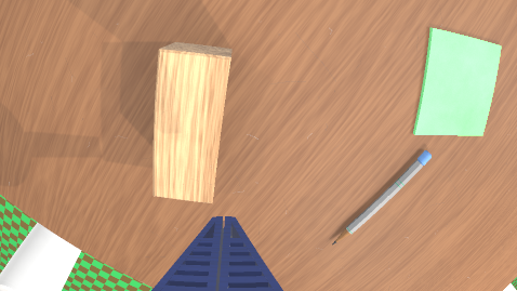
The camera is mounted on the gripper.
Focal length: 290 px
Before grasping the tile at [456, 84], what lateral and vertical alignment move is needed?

7 inches right; 2 inches up.

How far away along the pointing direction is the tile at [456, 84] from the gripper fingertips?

Roughly 3 inches.

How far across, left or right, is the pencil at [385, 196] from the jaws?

5 inches right.

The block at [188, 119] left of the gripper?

Yes.

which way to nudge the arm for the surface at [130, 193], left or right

Left.

